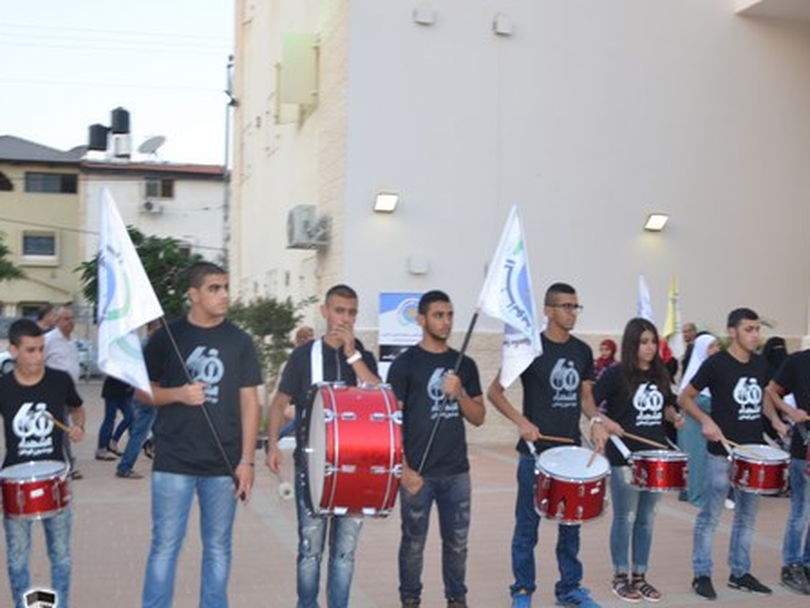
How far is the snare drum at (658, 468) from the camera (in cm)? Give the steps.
Opposite edges: (629, 471), (688, 471)
True span ≈ 39.3 cm
Apparent span = 688 - 629 = 59 px
Focal length ≈ 920 px
Depth = focal length · true span / apparent span = 920 · 39.3 / 59 = 612.8 cm
